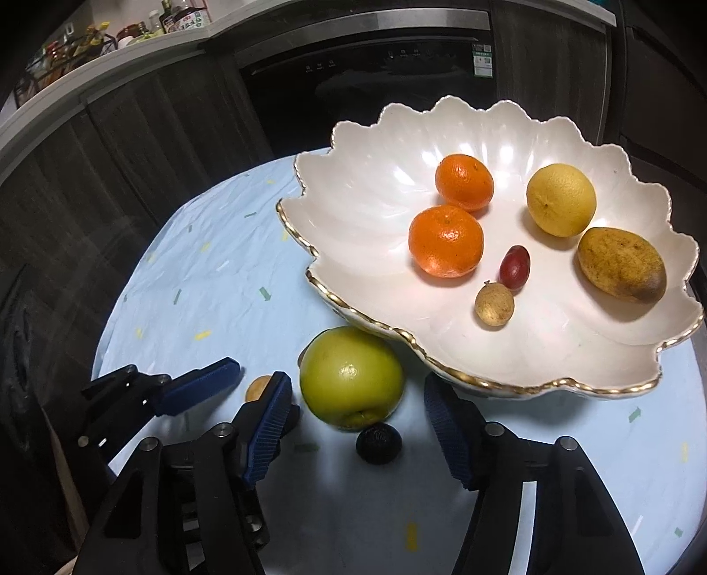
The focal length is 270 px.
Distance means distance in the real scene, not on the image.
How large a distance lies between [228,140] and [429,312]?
26.08 inches

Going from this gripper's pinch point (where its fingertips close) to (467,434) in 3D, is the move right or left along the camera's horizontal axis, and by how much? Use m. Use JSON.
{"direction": "right", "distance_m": 0.033}

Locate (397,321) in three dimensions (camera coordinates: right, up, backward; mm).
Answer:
(19, -9, -132)

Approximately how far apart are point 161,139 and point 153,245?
256mm

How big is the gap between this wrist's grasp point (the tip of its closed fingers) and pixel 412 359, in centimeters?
3.4

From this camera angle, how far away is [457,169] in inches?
6.59

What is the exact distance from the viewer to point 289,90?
0.497 metres

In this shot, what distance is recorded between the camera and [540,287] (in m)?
0.144

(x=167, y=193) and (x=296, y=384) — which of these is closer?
(x=296, y=384)

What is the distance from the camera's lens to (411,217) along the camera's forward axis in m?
0.202

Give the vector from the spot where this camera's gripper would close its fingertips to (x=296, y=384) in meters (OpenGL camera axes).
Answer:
(-0.037, -0.010, -0.022)

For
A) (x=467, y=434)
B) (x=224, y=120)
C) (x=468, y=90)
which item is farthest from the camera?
(x=224, y=120)

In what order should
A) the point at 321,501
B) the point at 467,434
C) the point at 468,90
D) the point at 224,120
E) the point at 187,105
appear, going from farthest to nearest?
the point at 224,120, the point at 468,90, the point at 187,105, the point at 321,501, the point at 467,434

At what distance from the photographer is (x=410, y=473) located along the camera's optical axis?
112 millimetres

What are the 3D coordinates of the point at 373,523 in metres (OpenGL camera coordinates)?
(0.008, -0.105, -0.099)

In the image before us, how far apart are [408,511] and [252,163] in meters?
0.792

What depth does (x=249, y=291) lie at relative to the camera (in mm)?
201

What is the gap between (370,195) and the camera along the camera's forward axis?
20.6cm

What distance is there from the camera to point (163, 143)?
1.141 feet

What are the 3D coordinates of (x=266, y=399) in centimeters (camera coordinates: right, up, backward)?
(-3.6, -3.7, -9.8)

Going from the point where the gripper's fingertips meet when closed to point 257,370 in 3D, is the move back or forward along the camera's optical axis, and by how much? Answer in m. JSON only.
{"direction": "forward", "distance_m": 0.032}

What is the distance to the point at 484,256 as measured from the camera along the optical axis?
0.547 feet

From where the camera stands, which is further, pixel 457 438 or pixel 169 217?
pixel 169 217

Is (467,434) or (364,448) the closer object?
(467,434)

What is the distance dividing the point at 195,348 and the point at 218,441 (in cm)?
13.5

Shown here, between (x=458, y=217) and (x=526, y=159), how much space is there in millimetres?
158

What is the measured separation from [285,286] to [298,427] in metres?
0.102
